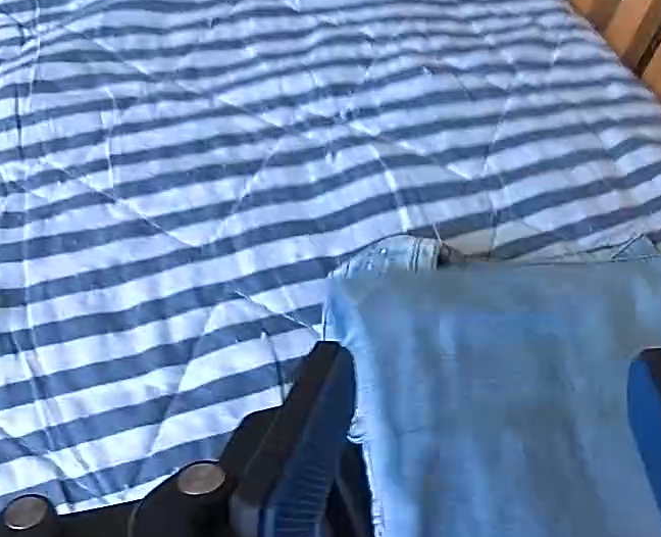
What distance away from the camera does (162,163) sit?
12.51 inches

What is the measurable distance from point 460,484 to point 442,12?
0.343 m

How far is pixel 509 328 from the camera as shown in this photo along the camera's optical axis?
26.3 cm

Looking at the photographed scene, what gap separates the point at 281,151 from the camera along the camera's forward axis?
0.332 metres

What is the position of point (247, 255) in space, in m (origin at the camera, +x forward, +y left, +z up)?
(0.294, 0.039, 0.005)

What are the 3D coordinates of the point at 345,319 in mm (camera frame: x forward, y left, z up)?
(263, -6, -21)

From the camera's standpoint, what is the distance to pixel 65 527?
0.273 feet

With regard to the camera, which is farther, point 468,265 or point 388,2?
point 388,2

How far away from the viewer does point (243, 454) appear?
3.59 inches

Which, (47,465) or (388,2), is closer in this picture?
(47,465)

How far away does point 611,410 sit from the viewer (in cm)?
24.5

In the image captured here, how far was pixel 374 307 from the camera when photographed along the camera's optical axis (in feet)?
0.860

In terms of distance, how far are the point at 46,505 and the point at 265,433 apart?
3.7 cm

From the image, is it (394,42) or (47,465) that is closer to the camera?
(47,465)

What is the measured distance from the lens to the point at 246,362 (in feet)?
0.871

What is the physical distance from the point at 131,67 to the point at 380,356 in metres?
0.234

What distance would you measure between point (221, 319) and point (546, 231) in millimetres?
176

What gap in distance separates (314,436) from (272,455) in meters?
0.011

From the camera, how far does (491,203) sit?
1.085ft

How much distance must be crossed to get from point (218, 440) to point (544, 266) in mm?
169

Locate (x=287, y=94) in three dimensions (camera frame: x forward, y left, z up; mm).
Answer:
(359, 28, 100)
